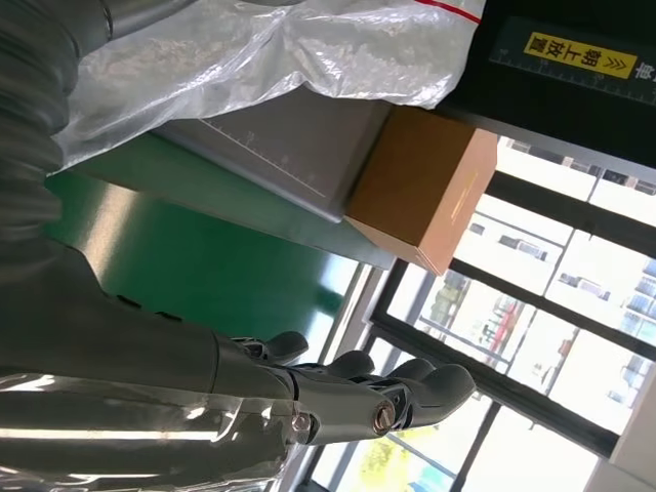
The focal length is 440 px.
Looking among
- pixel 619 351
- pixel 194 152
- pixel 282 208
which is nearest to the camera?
pixel 194 152

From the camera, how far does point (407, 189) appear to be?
486 mm

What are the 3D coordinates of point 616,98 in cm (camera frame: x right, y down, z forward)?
(24.0, -12.3, 35.0)

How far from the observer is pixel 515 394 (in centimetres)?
286.6

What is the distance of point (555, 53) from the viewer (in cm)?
37.5

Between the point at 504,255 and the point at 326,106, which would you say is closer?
the point at 326,106

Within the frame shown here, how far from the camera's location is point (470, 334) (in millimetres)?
3125

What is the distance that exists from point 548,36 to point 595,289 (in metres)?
2.982

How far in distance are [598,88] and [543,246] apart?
2.990 metres

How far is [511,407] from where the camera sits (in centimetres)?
283.9

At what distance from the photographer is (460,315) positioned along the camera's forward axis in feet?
10.457

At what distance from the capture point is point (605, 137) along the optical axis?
13.81 inches

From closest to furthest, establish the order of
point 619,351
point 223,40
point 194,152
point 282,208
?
point 223,40
point 194,152
point 282,208
point 619,351

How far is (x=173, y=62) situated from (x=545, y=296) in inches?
127.11

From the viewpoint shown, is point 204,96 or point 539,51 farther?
point 539,51

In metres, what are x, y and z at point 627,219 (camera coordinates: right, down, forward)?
(2.010, -0.176, 2.814)

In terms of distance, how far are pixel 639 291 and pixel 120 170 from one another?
3.286 m

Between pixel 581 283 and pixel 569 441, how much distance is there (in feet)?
3.368

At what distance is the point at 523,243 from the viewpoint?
3103mm

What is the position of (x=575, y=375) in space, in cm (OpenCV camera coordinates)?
(163.0, 85.4, 277.8)

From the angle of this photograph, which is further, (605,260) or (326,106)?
(605,260)

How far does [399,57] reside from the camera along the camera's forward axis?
307 millimetres

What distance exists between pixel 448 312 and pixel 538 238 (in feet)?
2.748
